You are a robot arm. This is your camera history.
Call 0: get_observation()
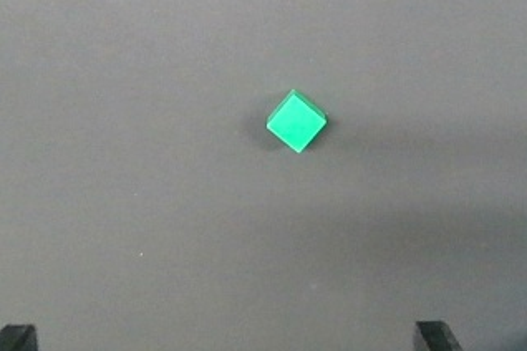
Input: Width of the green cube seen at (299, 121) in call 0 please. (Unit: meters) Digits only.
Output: 0.041
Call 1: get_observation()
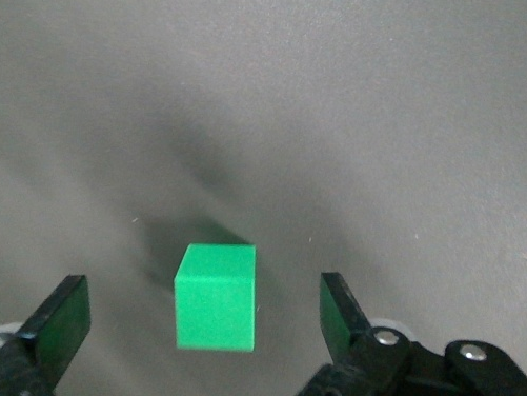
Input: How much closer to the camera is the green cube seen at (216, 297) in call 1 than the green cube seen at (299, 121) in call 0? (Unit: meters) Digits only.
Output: 0.352
